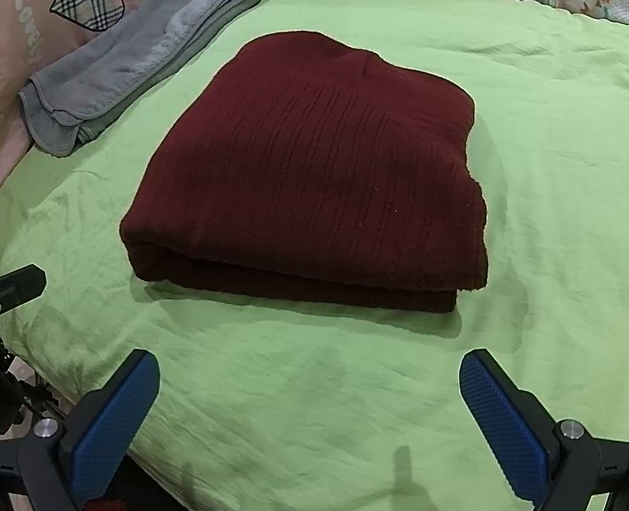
The surface at (451, 368) is how far from the surface at (415, 201)? Measure in cm.
9 cm.
what is distance of the surface at (516, 416) to the camera
Measure in cm.
7 cm.
Which one is more in the foreground, the surface at (425, 211) or the surface at (214, 158)?
The surface at (425, 211).
distance camera the surface at (451, 368)
Measure in cm.
17 cm.
